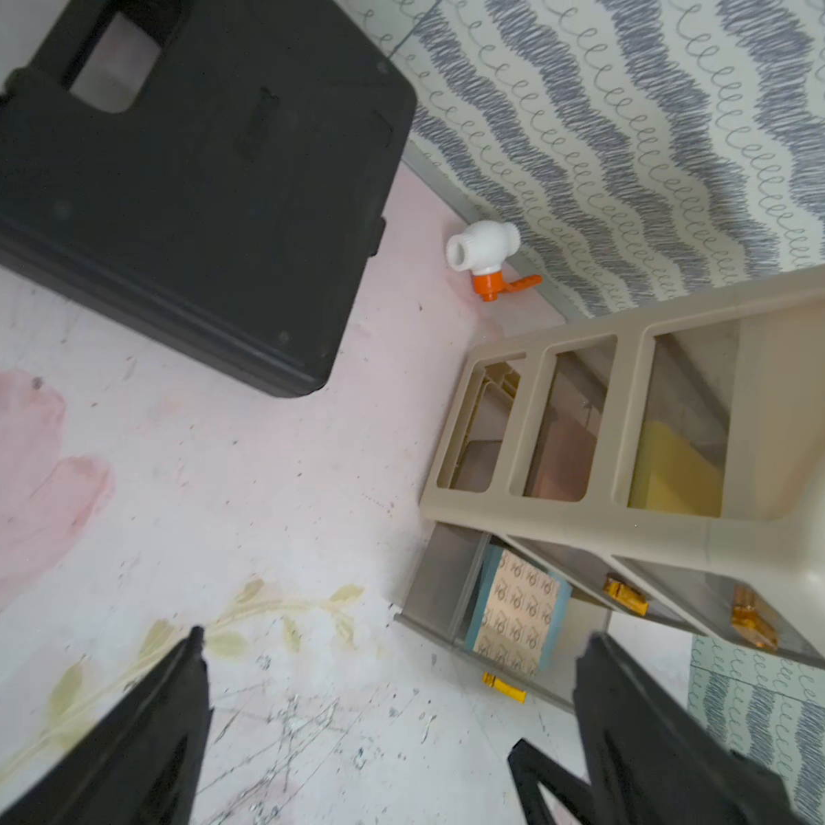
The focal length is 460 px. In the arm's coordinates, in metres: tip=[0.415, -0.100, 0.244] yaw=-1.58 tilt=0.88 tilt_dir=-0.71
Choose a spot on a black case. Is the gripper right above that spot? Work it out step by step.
Black case: pixel (190, 210)
Spot straight below the gripper: (155, 545)
Offset right in the image ≈ -0.010 m (as if seen from straight overhead; perspective puts the point's pixel right of the landing spot)
Offset up in the image ≈ 0.160 m
Image right, in the arm's axes = (cos(yaw), sin(yaw)) = (cos(-1.58), sin(-1.58)) = (-0.009, -1.000)
Image up, in the arm's axes = (-sin(yaw), cos(yaw)) = (1.000, -0.009)
Move = offset right × image right + offset up × image up = -0.010 × (-0.009, -1.000) + 0.160 × (1.000, -0.009) = (0.160, 0.009) m
Target = tip + move = (0.415, -0.100) + (0.160, 0.009) = (0.575, -0.091) m
Distance to move = √(0.160² + 0.009²) = 0.160 m
Lined up (within 0.02 m)? 0.160 ≥ 0.02, so no
